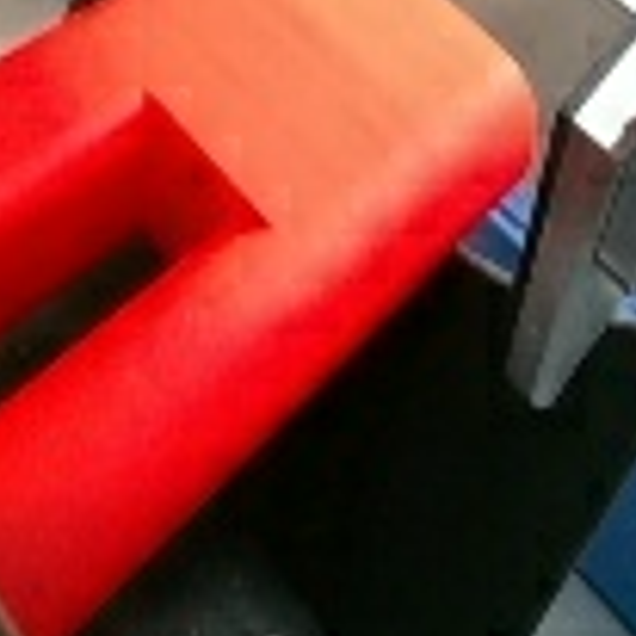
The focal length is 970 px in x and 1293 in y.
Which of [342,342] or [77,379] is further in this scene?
[342,342]

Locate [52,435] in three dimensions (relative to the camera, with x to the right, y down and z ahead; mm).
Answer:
(-28, 9, 102)

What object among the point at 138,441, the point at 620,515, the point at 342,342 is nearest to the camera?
the point at 138,441

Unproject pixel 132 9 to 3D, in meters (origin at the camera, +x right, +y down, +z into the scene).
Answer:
(-0.027, -0.034, 0.140)

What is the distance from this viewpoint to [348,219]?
0.13m

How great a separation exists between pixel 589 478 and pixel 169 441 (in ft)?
0.22

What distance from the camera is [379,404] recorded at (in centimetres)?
15.6

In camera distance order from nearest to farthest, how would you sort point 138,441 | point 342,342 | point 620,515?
point 138,441, point 342,342, point 620,515

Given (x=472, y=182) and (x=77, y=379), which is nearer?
(x=77, y=379)

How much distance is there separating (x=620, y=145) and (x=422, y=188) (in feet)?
0.10

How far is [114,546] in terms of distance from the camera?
0.10m

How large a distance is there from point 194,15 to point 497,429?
2.56 inches

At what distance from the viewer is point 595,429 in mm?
142

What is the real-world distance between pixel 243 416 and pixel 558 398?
0.05 m

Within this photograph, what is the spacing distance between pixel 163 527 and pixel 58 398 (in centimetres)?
1.7

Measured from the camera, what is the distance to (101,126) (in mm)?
127

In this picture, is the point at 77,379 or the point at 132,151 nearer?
the point at 77,379

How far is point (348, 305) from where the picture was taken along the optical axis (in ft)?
0.42

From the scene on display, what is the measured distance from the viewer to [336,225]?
127mm

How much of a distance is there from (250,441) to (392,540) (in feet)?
0.14

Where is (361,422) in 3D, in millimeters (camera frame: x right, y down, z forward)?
(7, 13, 157)

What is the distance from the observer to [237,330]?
0.384 feet

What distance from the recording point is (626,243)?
119 mm
